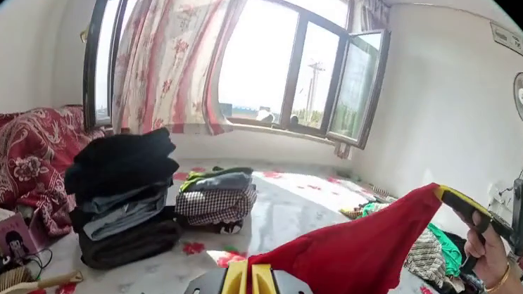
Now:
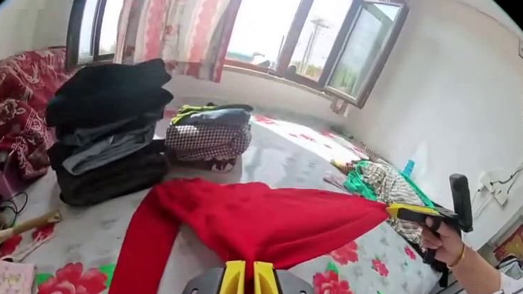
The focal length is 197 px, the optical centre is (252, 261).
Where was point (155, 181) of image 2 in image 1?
[167, 247]
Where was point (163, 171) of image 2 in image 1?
[174, 237]
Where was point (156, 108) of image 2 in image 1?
[165, 177]
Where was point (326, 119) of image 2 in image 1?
[332, 165]
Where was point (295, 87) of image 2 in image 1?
[298, 138]
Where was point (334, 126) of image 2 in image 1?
[340, 171]
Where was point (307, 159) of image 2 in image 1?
[314, 211]
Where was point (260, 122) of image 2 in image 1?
[268, 178]
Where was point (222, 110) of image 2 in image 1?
[225, 175]
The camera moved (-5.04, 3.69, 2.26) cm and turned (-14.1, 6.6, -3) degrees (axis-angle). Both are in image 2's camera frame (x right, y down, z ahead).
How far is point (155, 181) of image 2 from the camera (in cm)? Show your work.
Same point in image 1: (167, 247)
Lens distortion: too large to triangulate
Depth by eye ≈ 58.6 cm
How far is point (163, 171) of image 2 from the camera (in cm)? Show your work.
Same point in image 1: (174, 237)
Lens distortion: too large to triangulate
Depth by eye ≈ 58.7 cm
